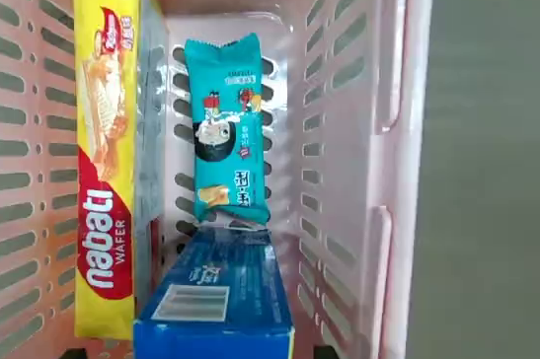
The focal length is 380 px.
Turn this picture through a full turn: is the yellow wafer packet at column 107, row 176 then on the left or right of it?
left
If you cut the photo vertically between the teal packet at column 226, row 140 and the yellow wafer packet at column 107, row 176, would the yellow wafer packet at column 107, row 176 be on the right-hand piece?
no
